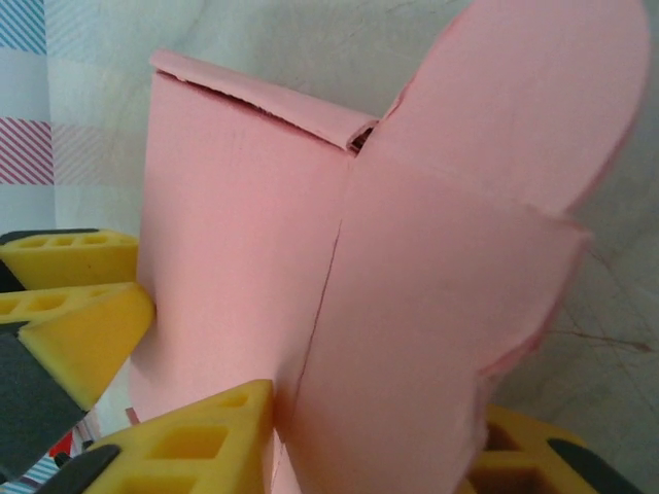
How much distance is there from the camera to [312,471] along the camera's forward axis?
82mm

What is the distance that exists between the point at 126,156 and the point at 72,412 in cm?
21.0

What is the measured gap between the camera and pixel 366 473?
7.2 centimetres

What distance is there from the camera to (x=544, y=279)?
0.049 m

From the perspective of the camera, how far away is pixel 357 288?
0.236 ft

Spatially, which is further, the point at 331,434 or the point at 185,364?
the point at 185,364

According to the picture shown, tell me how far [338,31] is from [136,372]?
15.4cm

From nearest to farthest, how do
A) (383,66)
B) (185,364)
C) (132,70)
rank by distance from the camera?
(383,66) < (185,364) < (132,70)

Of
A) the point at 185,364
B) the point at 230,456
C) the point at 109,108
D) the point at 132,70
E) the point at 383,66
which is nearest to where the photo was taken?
the point at 230,456

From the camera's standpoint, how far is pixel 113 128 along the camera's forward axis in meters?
0.310

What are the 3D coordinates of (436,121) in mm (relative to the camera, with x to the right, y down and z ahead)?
(17, -19, 61)

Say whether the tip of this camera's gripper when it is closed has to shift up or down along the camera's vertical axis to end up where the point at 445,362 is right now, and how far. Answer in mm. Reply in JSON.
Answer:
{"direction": "up", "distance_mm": 18}

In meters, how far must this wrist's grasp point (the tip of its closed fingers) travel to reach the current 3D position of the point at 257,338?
0.023

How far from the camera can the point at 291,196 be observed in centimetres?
8.7

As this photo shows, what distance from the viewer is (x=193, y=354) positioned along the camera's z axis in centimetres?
12.9

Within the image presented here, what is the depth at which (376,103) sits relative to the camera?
0.115 meters

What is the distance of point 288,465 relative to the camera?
0.295 feet

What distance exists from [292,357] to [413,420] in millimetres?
32

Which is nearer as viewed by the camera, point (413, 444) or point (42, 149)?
point (413, 444)

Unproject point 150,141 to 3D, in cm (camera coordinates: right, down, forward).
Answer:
(-6.1, -3.7, 14.0)

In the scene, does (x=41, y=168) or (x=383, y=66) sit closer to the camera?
(x=383, y=66)

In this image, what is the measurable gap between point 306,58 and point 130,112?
0.193 m

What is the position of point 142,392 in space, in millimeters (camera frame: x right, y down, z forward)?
(-76, 60, 167)

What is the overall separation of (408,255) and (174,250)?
94 mm

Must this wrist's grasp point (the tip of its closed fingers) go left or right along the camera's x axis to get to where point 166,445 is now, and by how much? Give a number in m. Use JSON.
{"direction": "left", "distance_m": 0.028}

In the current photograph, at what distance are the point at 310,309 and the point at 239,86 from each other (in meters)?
0.056

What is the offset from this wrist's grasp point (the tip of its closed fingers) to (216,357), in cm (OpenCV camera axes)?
(-3.3, -0.3, 2.4)
